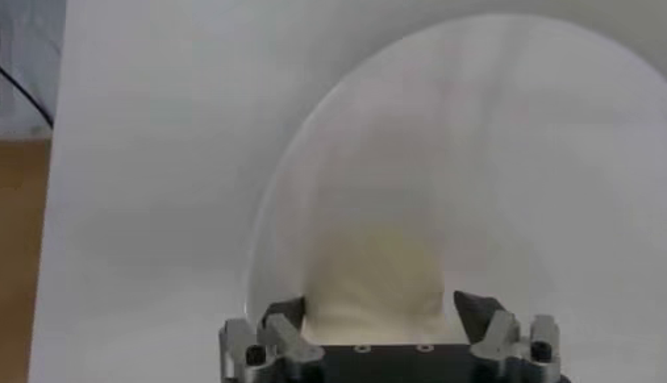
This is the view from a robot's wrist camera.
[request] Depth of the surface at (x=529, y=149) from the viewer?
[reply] 25.8cm.
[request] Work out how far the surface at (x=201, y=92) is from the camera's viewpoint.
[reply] 24.1cm.
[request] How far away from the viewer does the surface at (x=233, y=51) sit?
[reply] 24.3cm.
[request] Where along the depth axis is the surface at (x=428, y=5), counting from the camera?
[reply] 25.7cm.
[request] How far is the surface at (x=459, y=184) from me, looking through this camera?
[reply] 25.3cm.
